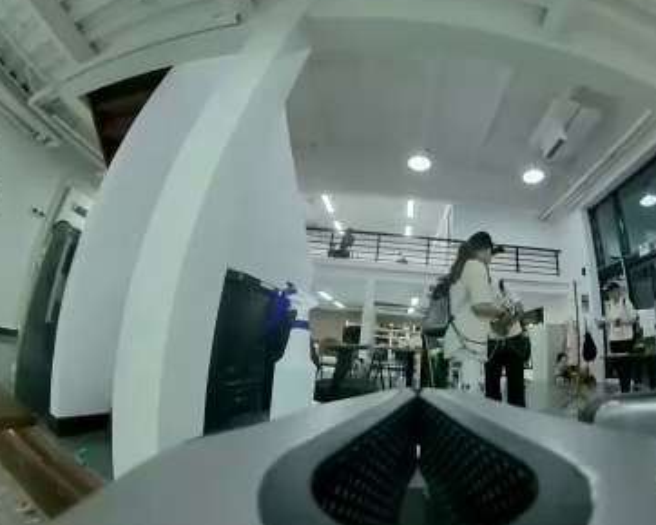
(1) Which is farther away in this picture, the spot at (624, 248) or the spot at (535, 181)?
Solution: spot at (535, 181)
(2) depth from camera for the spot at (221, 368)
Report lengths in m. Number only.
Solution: 1.25
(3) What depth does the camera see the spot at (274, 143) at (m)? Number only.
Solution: 2.77
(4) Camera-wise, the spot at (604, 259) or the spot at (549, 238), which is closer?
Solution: spot at (604, 259)
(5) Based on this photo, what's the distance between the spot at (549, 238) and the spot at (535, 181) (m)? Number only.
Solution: 1.66
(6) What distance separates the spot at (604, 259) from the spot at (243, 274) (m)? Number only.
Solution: 6.77
